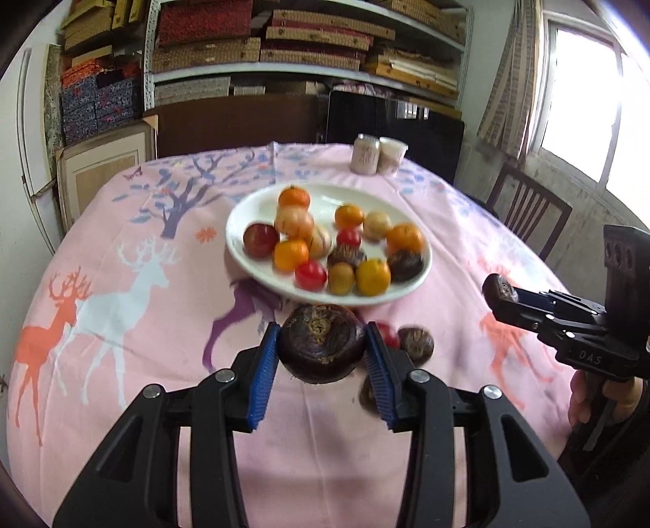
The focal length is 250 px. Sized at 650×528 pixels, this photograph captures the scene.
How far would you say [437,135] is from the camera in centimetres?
129.0

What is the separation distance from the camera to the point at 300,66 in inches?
37.44

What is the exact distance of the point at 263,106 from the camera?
1.02m

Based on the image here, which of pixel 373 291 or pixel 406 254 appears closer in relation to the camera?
pixel 373 291

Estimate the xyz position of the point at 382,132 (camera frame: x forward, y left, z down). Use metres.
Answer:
(1.196, -0.331, -0.739)

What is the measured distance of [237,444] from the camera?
13.7cm

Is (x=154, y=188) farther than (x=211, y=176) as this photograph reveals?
No

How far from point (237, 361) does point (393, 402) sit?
0.193ft

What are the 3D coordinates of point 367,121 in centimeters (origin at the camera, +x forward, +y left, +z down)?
(114.1, -24.4, -77.0)

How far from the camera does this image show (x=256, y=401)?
0.07 m

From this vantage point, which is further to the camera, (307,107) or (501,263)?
(307,107)

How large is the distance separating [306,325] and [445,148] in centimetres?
169.1

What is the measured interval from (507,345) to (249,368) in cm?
28.2

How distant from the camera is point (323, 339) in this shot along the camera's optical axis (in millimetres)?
110

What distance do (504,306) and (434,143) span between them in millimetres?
1528

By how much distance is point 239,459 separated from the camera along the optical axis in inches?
5.02

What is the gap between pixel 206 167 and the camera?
20.09 inches

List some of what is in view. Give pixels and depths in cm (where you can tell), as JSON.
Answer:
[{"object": "white plate", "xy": [244, 211], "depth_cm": 31.2}, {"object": "dark water chestnut", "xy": [321, 343]}, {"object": "pink deer-print tablecloth", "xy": [122, 284], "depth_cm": 22.1}, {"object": "can", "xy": [366, 154], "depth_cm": 52.9}, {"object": "cup", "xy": [392, 156], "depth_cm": 54.2}, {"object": "wooden chair", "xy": [528, 211], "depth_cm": 71.8}]
